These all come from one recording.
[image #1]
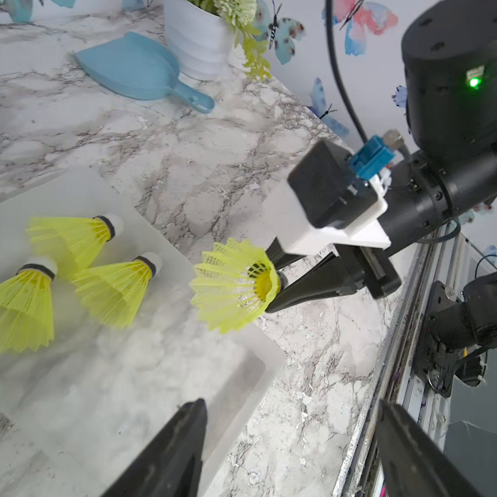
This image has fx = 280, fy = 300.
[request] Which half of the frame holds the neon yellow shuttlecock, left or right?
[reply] left
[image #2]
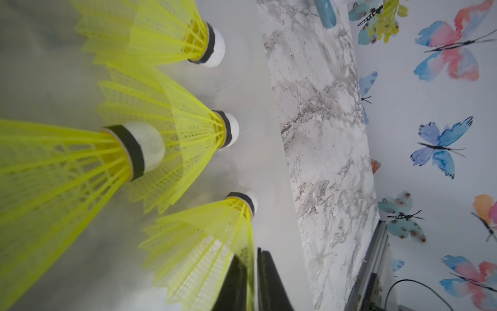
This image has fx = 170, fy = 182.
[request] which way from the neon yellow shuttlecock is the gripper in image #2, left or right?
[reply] right
